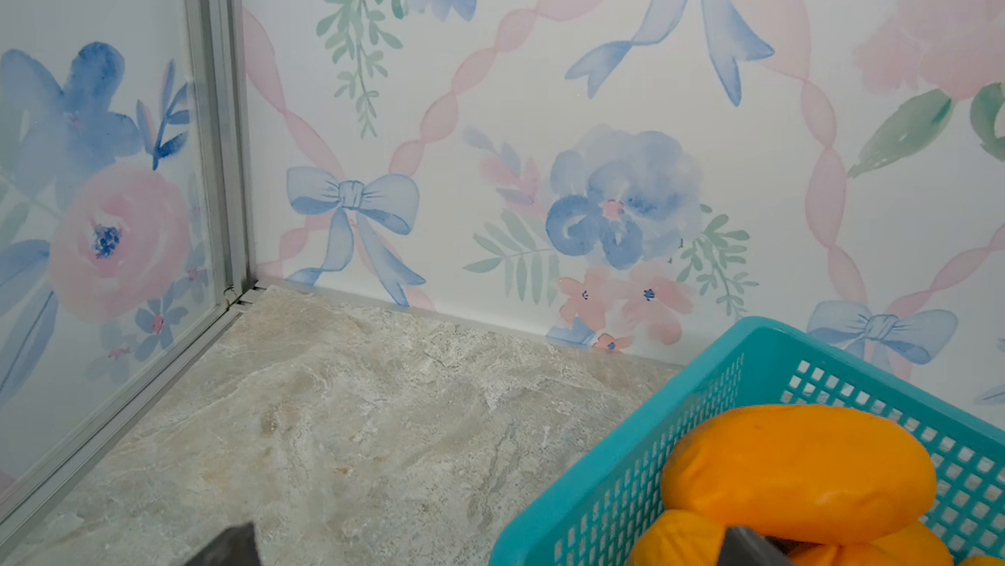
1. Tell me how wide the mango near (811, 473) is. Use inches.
I'd say 2.9 in.
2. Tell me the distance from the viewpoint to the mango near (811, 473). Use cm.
Estimated at 27.0 cm.
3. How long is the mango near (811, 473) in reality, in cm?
It measures roughly 14.4 cm.
